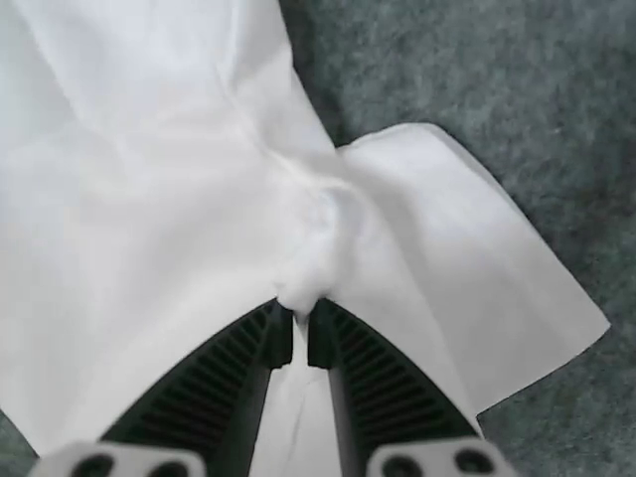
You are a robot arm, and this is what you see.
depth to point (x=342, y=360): 10 centimeters
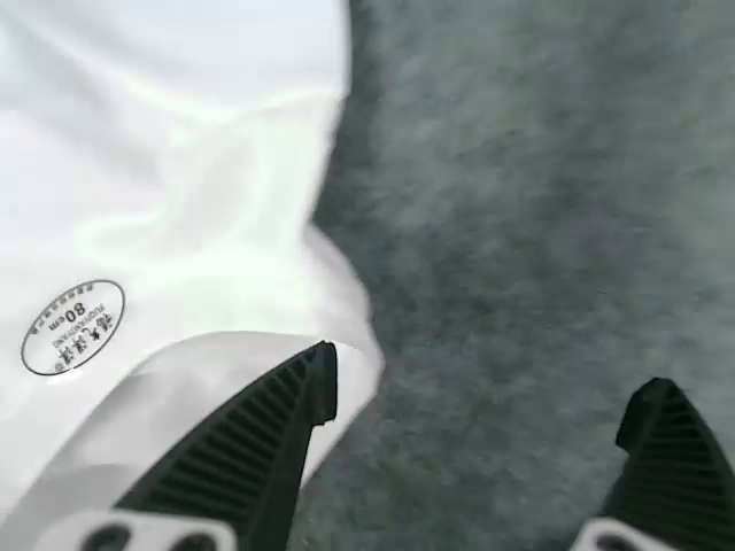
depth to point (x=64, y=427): 16 centimeters
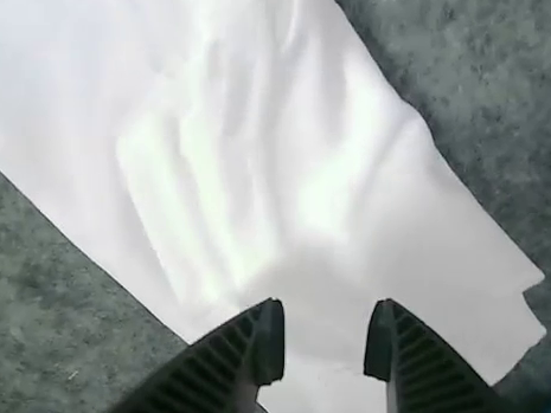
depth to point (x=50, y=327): 21 centimeters
